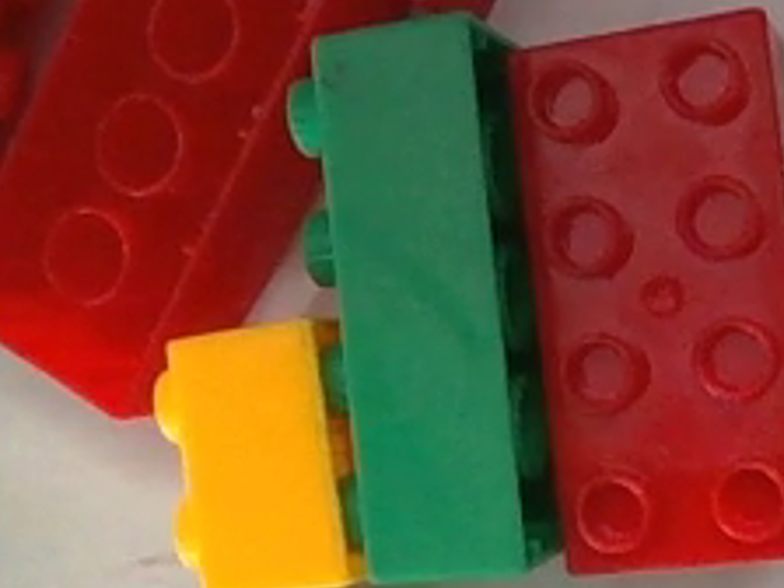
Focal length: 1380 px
the green brick seen at x=400, y=106 grasp width (cm): 2
the green brick seen at x=400, y=106 span (cm): 6
the green brick seen at x=400, y=106 observed depth (cm): 15
